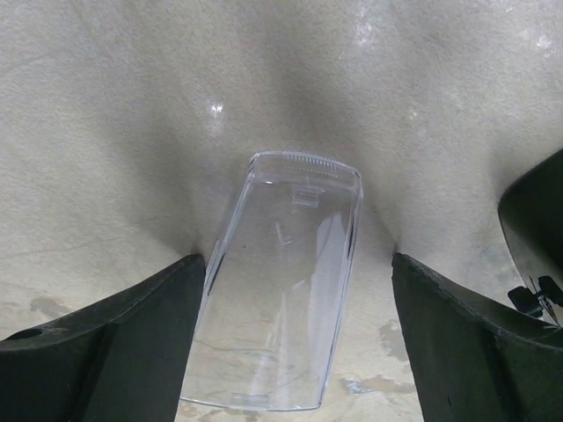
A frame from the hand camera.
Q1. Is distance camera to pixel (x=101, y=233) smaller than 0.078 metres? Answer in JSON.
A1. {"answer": false}

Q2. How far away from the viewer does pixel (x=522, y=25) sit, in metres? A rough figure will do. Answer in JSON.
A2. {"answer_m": 0.10}

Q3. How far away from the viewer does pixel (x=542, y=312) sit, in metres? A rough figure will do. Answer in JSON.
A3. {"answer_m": 0.13}

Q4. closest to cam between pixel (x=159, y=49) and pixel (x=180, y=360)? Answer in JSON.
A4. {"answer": "pixel (x=159, y=49)"}

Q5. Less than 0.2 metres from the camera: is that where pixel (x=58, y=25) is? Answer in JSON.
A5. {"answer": true}

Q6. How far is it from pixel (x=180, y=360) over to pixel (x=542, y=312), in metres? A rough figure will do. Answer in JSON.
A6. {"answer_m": 0.13}

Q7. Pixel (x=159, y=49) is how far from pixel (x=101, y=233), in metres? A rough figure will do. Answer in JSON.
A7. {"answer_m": 0.07}

